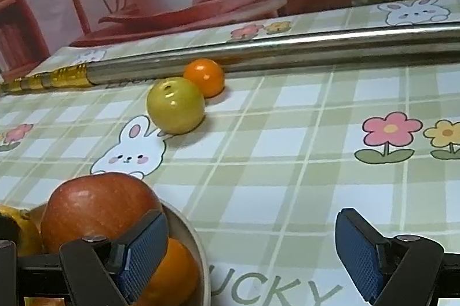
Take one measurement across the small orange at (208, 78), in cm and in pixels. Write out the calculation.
True span ≈ 3.9 cm
Endpoints: (192, 62), (222, 91)
Apparent span = sqrt((222 - 192)^2 + (91 - 62)^2) = 42 px
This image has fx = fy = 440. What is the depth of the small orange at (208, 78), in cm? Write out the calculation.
Distance = focal length * true span / apparent span = 440 * 3.9 / 42 = 40.9 cm
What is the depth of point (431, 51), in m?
0.340
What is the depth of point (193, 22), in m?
0.801
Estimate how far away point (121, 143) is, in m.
0.377
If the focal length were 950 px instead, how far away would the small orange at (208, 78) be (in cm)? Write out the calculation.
Distance = focal length * true span / apparent span = 950 * 3.9 / 42 = 88.2 cm
